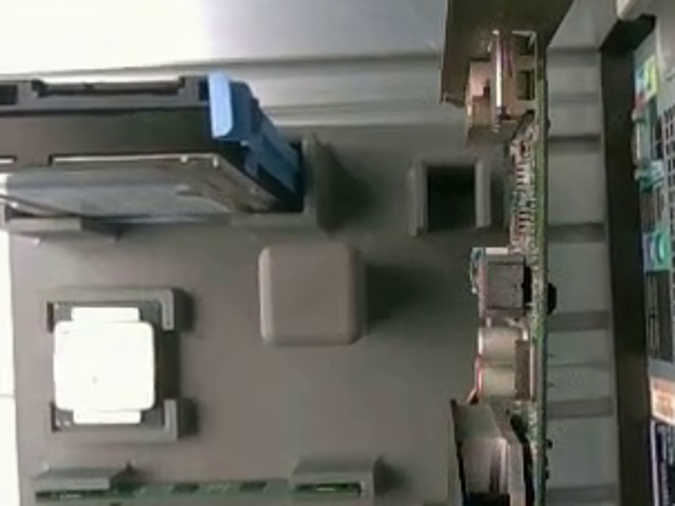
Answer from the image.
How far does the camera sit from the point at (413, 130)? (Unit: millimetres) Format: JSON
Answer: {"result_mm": 396}
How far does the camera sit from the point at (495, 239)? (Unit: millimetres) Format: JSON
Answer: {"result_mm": 392}
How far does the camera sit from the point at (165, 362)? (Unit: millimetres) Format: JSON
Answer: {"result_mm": 396}
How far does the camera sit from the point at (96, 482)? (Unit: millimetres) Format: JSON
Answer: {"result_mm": 375}
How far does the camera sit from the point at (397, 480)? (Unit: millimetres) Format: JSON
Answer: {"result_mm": 388}
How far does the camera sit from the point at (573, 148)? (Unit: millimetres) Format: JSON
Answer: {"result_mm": 393}
